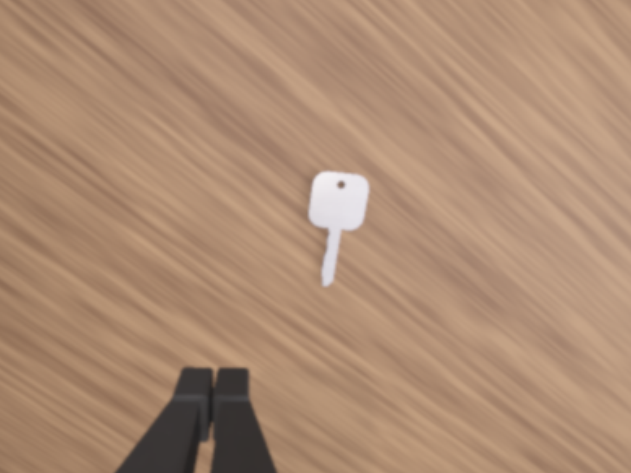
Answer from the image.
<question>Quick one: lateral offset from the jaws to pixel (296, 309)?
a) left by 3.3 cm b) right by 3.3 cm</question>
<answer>b)</answer>
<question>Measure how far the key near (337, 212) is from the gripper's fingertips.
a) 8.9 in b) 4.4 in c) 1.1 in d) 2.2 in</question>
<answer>b)</answer>
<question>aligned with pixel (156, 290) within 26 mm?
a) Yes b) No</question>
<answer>b)</answer>
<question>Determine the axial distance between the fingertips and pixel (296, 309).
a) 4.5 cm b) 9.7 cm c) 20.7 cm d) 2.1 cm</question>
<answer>b)</answer>
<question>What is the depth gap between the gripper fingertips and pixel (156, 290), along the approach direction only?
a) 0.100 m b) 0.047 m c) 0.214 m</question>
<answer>a)</answer>
